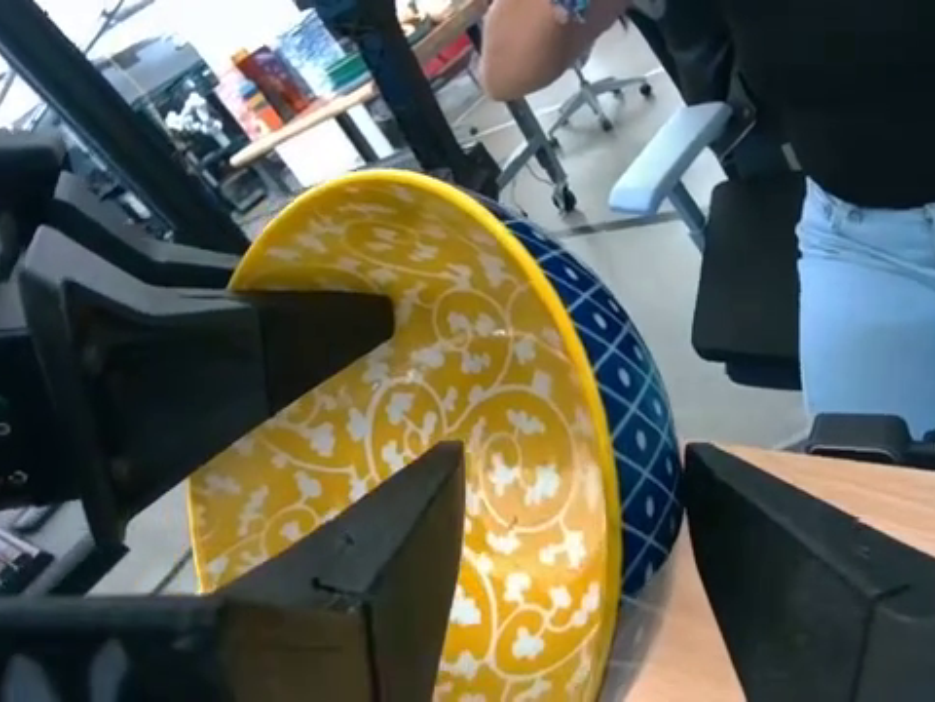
1. TCP to the yellow-gold bowl at pixel x=454, y=334, side/vertical/depth components?
2.6 cm to the left; 0.6 cm up; 5.5 cm forward
2. What would it take, sideways and vertically, for the arm to point at the blue patterned bowl at pixel x=639, y=422?
1.0 cm to the right; 1.1 cm up
